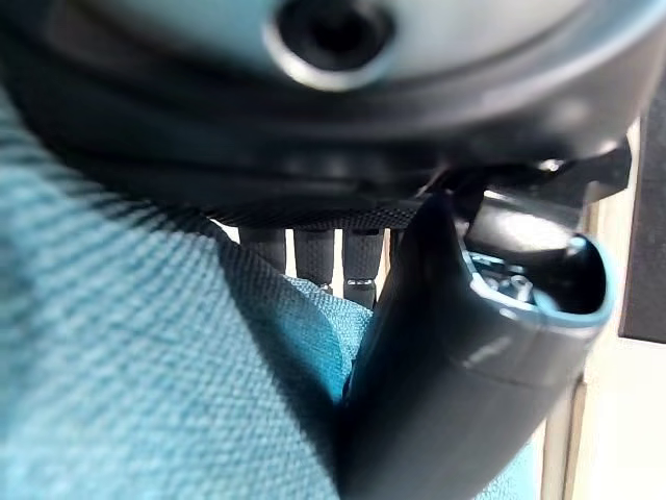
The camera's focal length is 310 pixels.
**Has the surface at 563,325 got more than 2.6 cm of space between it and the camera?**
Yes.

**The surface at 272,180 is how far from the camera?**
6.4 cm.

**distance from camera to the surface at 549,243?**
6.6 cm.

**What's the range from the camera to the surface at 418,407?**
7.1 cm.

